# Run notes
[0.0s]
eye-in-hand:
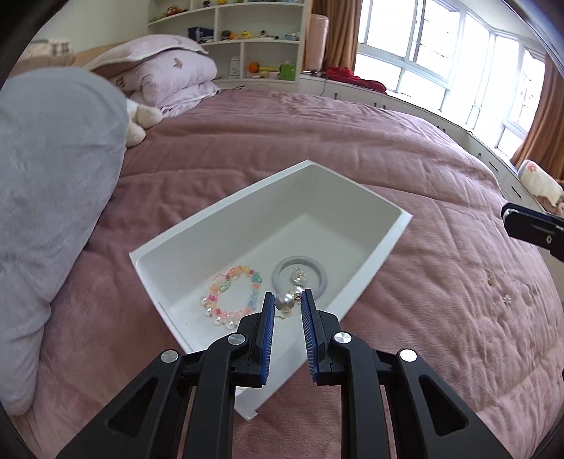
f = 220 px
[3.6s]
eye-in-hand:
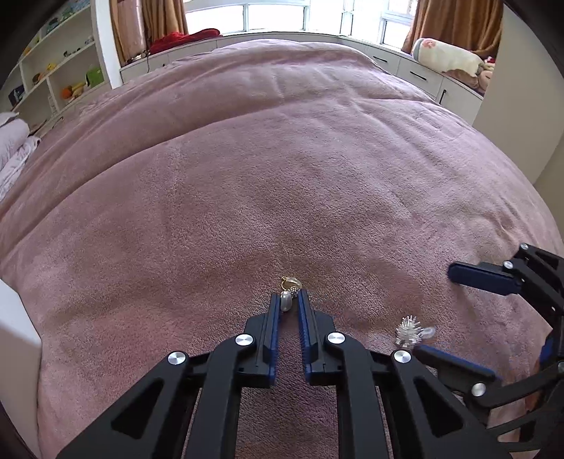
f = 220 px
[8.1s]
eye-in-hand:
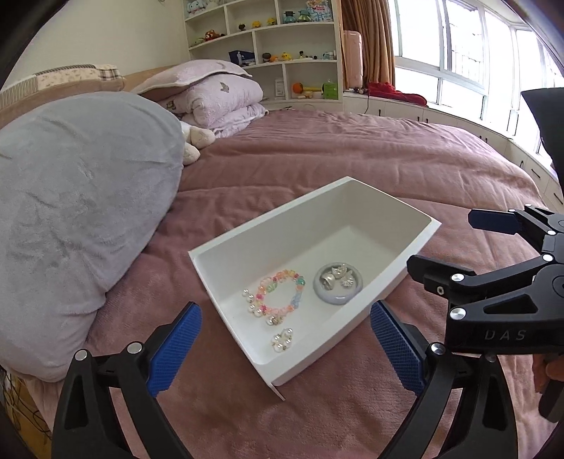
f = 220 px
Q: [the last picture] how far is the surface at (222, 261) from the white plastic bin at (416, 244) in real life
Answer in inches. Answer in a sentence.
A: The 3D distance between the white plastic bin at (416, 244) and the surface at (222, 261) comes to 9.6 inches.
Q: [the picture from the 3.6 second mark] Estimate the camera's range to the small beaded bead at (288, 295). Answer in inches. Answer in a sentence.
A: The estimated depth of the small beaded bead at (288, 295) from the camera is 4.7 inches.
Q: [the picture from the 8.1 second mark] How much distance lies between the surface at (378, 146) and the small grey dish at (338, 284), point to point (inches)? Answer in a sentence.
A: The vector from the surface at (378, 146) to the small grey dish at (338, 284) has a length of 19.7 inches.
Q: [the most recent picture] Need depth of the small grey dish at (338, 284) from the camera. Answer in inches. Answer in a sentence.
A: The small grey dish at (338, 284) lies at roughly 12.2 inches from the camera.
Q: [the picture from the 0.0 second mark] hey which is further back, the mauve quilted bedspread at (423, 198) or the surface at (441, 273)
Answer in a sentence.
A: Comparing the mauve quilted bedspread at (423, 198) with the surface at (441, 273), the object at greater depth is the mauve quilted bedspread at (423, 198).
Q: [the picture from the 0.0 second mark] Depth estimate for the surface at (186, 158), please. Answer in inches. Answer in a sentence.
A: The surface at (186, 158) lies at roughly 17.9 inches from the camera.
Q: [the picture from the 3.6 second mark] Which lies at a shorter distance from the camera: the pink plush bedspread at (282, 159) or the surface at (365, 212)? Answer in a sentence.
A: Of the surface at (365, 212) and the pink plush bedspread at (282, 159), the one nearer the lens is the surface at (365, 212).
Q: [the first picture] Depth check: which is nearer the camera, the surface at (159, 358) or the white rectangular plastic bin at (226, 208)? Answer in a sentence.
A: Of the surface at (159, 358) and the white rectangular plastic bin at (226, 208), the camera is closer to the surface at (159, 358).
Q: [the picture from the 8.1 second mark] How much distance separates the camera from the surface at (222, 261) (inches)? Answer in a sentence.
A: The z-distance from the camera to the surface at (222, 261) is 10.8 inches.
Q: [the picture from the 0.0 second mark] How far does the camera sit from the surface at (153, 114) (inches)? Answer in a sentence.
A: The picture puts the surface at (153, 114) at a depth of 20.8 inches.
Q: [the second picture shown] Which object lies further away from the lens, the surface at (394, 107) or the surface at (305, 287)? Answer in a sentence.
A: Ranking the surface at (394, 107) and the surface at (305, 287) by depth, the farther comes out as the surface at (394, 107).
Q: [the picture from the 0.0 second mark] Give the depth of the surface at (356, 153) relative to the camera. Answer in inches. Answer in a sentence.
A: The distance between the lens and the surface at (356, 153) is 19.7 inches.
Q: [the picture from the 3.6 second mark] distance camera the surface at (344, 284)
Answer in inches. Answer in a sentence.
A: Measured from the camera, the surface at (344, 284) is 4.9 inches away.
